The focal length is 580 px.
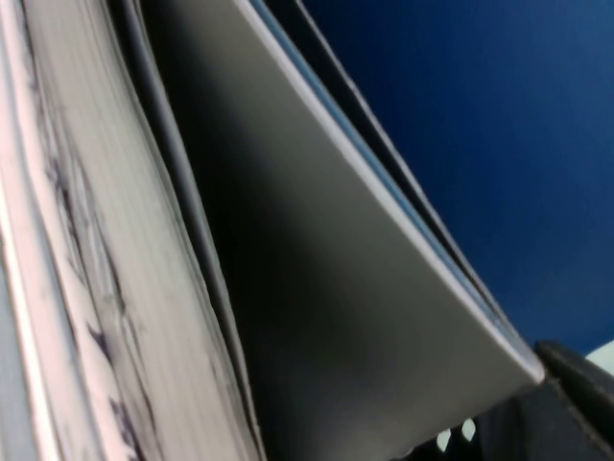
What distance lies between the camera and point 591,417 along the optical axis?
0.087 m

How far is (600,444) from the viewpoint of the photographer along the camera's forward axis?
7.7 centimetres

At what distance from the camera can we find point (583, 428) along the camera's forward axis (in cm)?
8.1

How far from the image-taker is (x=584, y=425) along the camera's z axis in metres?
0.082

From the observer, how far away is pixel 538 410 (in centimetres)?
8.8
